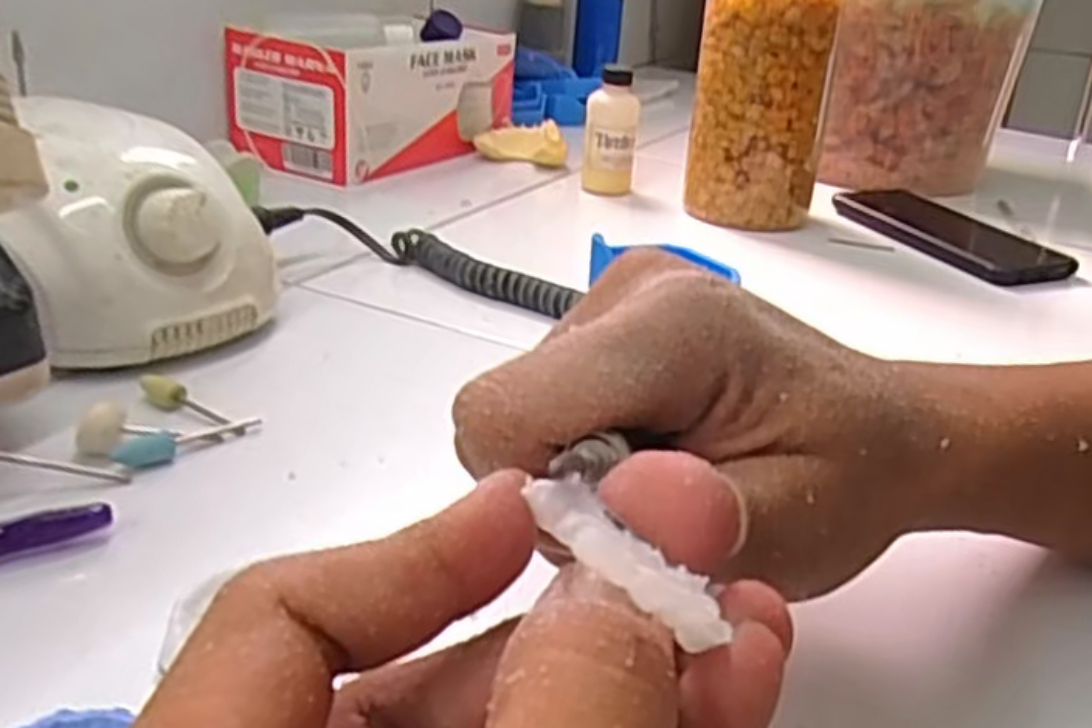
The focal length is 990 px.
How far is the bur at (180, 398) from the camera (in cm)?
36.0
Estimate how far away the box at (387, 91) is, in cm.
72.3
